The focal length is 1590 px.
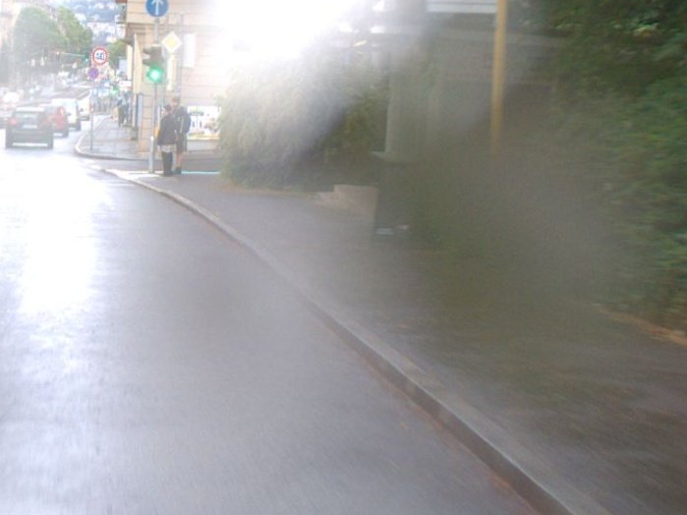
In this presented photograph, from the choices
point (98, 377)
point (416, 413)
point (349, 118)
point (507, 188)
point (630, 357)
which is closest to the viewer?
point (416, 413)

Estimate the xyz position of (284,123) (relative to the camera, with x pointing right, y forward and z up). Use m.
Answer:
(-1.19, 32.00, 2.56)

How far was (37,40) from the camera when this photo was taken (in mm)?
52169

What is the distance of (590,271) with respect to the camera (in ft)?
46.1

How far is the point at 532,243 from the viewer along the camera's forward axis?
15.9 meters

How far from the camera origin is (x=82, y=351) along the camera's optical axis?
10.3 m

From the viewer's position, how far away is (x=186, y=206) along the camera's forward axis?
91.9ft

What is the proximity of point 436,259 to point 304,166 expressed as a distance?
51.2 feet

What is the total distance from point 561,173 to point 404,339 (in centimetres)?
448

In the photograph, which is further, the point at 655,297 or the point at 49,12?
the point at 49,12

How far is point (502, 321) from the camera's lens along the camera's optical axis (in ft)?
40.2

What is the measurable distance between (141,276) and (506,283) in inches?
138

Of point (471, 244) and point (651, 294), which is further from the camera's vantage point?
point (471, 244)

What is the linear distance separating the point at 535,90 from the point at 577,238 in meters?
7.62

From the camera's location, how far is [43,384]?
9101 millimetres

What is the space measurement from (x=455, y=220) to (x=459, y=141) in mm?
3902

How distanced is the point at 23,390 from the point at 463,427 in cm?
245

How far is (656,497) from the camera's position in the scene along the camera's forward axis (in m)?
6.38

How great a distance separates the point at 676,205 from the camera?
12.4 metres

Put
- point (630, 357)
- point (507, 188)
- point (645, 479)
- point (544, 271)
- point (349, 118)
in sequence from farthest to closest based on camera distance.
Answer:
1. point (349, 118)
2. point (507, 188)
3. point (544, 271)
4. point (630, 357)
5. point (645, 479)

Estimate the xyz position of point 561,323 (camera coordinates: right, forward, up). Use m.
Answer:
(1.57, 11.96, -0.45)

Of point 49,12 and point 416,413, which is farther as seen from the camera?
point 49,12

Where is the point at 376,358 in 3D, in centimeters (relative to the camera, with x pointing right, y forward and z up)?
(21, 1055, -62)
